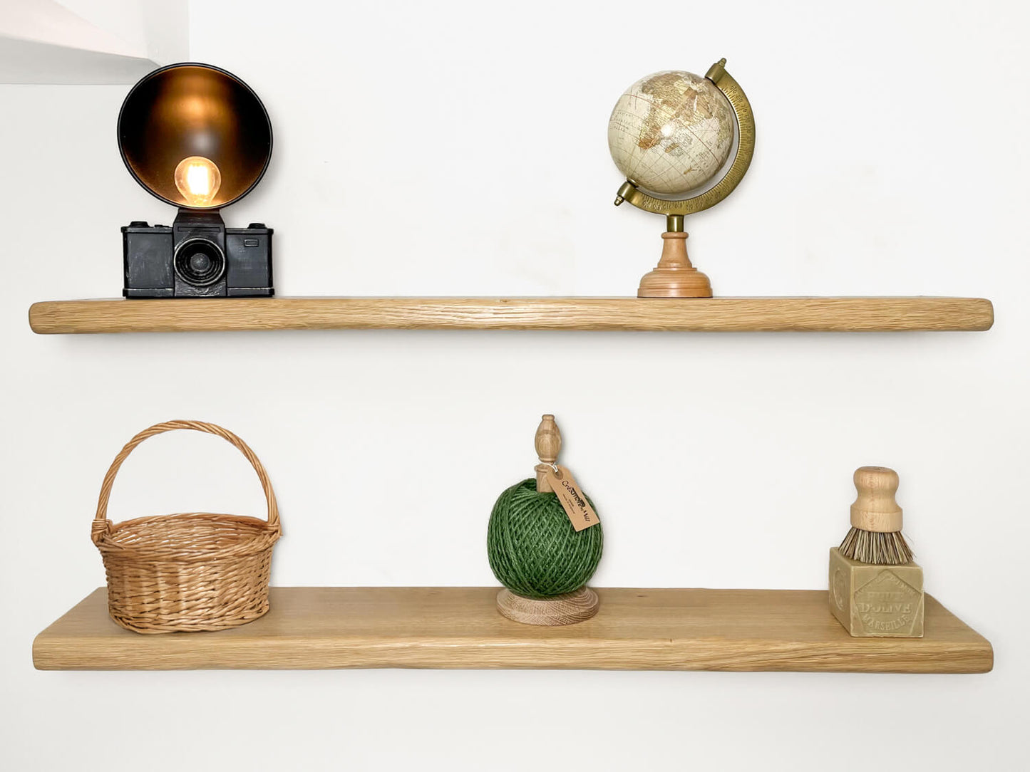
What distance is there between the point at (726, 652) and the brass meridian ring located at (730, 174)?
Close to 44.4 cm.
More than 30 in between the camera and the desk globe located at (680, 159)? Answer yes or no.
yes
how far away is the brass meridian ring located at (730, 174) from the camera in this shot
124.4 cm or so.
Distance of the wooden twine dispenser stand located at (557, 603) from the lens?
121.3 cm from the camera.
